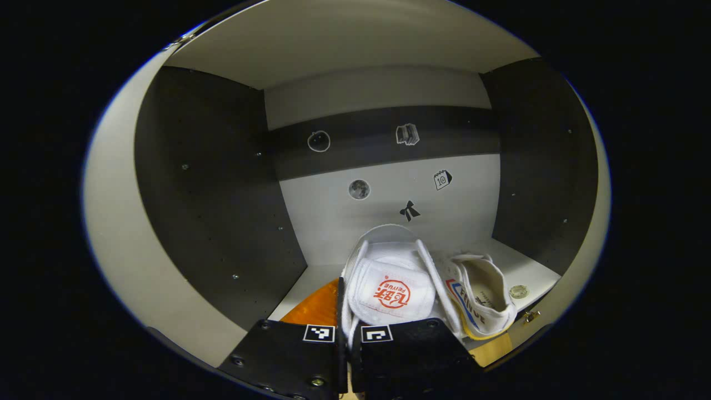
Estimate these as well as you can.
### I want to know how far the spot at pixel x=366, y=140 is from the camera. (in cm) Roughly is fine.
29 cm

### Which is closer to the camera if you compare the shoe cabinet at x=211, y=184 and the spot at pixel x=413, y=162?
The shoe cabinet at x=211, y=184

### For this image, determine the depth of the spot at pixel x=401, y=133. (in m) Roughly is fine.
0.28 m

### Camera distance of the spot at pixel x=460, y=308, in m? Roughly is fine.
0.14 m

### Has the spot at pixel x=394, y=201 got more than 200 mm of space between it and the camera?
Yes

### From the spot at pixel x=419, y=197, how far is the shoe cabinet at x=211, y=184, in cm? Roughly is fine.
33 cm

